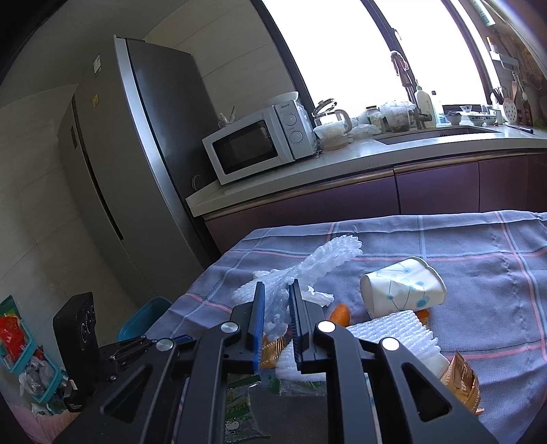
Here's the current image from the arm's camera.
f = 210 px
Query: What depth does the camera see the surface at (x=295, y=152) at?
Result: about 787 millimeters
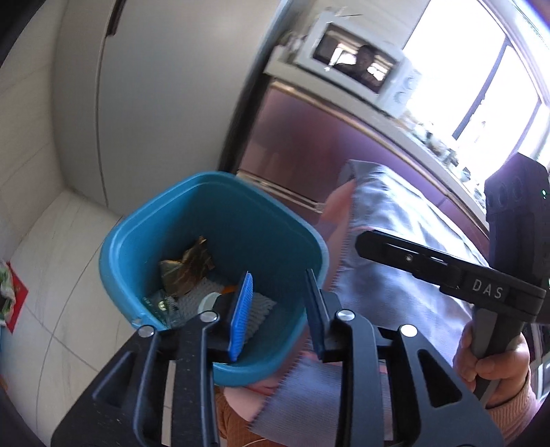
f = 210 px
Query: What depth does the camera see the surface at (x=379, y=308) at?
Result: about 148 millimeters
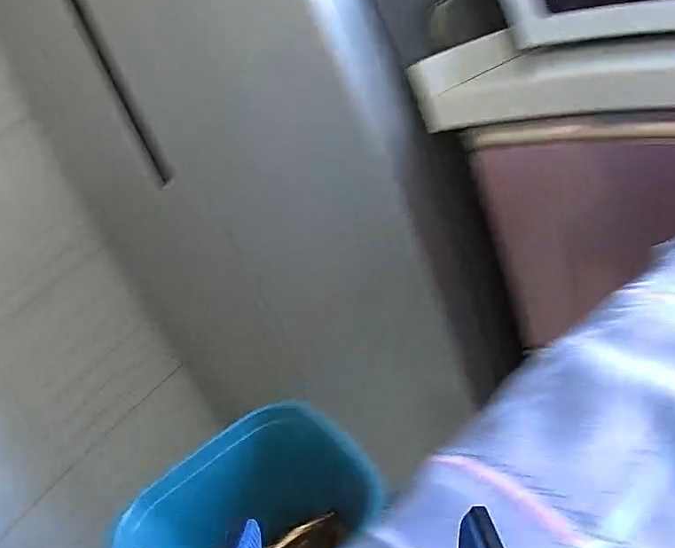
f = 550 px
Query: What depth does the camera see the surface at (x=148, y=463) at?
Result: about 1392 millimeters
